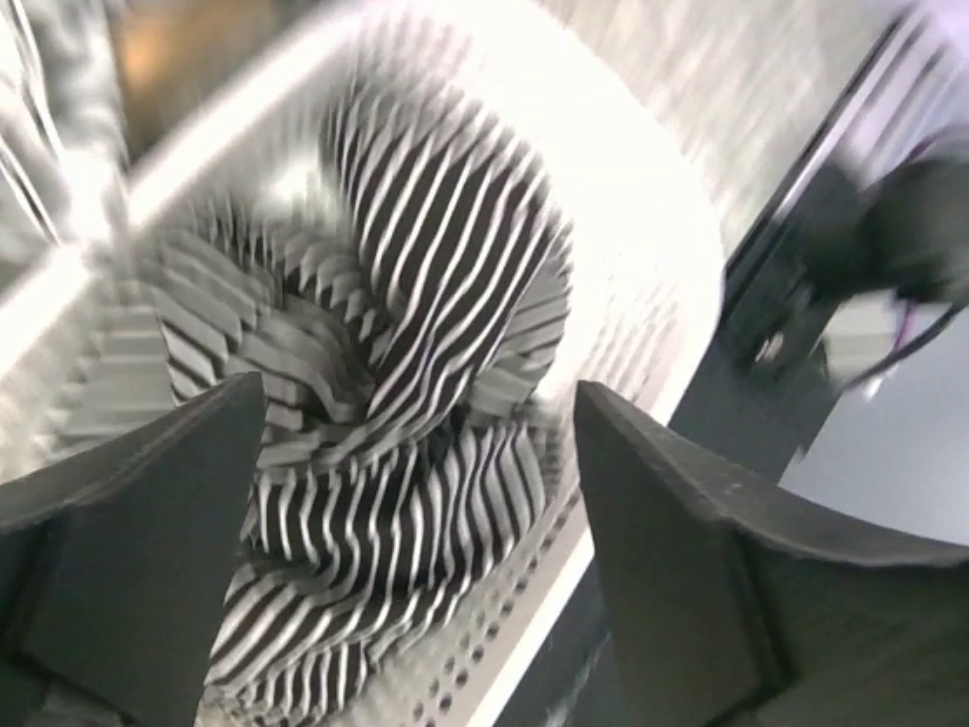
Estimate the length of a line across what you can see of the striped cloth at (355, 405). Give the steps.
Real size ≈ 19.6 cm
Opposite edges: (196, 217), (492, 567)
Size in pixels = √((492 − 196)² + (567 − 217)²) = 458 px
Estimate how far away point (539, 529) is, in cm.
32.0
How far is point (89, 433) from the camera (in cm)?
25.1
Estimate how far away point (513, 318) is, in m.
0.28
